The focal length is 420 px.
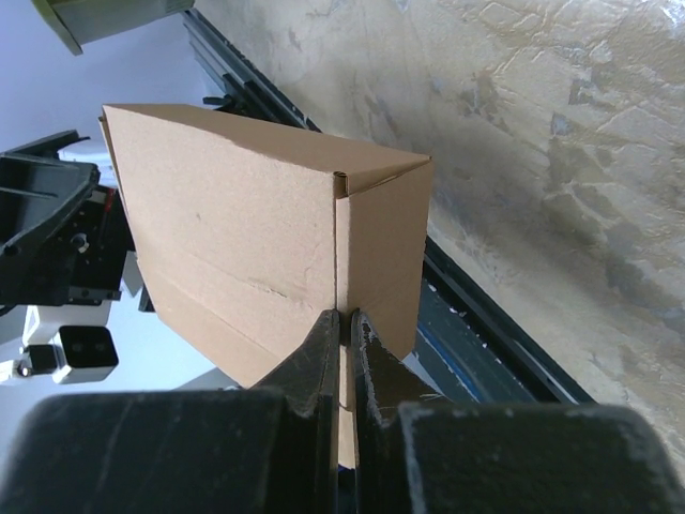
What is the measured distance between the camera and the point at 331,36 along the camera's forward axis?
0.290 meters

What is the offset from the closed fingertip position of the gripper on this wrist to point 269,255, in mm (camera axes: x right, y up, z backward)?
(-29, 21, -9)

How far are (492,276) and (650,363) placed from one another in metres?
0.092

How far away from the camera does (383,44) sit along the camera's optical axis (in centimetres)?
24.1

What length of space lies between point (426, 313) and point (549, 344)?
124 millimetres

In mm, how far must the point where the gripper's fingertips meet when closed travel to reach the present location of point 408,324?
46

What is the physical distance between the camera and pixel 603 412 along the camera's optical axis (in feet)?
0.107

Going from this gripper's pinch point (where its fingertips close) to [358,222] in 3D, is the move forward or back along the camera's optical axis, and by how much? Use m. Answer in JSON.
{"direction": "back", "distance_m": 0.020}

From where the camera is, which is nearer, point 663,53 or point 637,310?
point 663,53

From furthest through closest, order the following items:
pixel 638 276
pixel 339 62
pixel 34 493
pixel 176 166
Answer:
pixel 339 62 → pixel 176 166 → pixel 638 276 → pixel 34 493

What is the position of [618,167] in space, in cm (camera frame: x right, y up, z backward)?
(9.6, 3.4, -14.9)

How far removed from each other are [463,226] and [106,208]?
0.282 m

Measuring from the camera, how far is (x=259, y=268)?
165 mm

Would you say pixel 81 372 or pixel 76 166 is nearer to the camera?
pixel 76 166

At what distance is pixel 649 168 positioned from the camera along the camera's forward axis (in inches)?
5.49

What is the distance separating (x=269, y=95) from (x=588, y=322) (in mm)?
402

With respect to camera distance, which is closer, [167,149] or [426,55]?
[167,149]

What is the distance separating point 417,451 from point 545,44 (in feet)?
0.551

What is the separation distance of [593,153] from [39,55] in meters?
0.767

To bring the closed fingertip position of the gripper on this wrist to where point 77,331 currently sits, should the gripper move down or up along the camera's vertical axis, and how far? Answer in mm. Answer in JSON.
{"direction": "down", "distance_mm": 37}

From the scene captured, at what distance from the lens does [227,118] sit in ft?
0.634

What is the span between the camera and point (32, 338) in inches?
12.81

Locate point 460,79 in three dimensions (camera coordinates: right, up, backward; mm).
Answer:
(52, 87, -199)

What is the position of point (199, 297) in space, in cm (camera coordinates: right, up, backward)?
(-7.6, -1.7, -21.2)

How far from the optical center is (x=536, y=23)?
152 mm

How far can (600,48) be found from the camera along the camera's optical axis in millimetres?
136

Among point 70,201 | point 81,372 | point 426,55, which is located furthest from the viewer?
point 81,372
